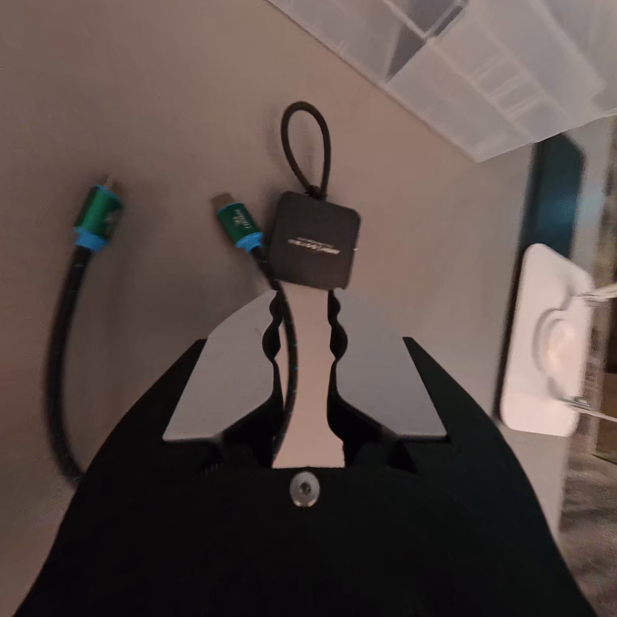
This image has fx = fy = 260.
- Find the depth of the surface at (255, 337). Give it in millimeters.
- 95 mm
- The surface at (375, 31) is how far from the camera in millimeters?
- 185 mm
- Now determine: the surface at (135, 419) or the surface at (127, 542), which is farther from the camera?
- the surface at (135, 419)
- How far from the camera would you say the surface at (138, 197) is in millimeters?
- 157 mm
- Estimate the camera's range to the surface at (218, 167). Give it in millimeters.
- 175 mm
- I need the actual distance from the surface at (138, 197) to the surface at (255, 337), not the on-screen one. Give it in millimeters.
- 130 mm
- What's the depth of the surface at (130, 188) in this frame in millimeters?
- 155 mm
